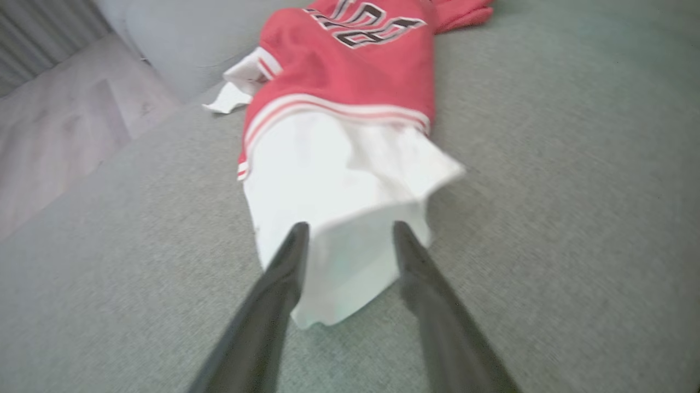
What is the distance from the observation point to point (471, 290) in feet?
0.423

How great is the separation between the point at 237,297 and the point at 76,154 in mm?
1543

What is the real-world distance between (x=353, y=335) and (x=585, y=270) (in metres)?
0.116

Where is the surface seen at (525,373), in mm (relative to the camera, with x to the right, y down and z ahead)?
(74, 70, 109)

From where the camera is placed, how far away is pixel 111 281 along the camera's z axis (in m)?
0.175

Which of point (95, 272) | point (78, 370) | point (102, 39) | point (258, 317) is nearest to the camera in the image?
point (258, 317)

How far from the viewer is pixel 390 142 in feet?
0.514

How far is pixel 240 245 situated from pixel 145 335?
2.84 inches

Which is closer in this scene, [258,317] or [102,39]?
[258,317]

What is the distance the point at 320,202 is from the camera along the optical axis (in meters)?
0.127

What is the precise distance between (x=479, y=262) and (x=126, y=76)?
2.148 m

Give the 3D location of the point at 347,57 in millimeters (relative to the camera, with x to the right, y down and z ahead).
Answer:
(-2, -108, 188)

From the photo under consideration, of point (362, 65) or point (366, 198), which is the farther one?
point (362, 65)

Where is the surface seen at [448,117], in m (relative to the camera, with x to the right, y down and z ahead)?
(0.069, -0.065, 0.187)

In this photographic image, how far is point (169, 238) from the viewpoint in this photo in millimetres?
183

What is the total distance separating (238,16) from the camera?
512 millimetres

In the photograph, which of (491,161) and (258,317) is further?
(491,161)

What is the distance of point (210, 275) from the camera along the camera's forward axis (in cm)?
15.9

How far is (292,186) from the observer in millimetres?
143

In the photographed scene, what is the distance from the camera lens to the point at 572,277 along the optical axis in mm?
124

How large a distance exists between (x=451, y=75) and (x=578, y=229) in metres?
0.144

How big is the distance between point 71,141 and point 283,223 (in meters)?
1.736

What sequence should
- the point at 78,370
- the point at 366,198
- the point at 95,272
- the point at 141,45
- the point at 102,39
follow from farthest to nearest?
the point at 102,39
the point at 141,45
the point at 95,272
the point at 78,370
the point at 366,198
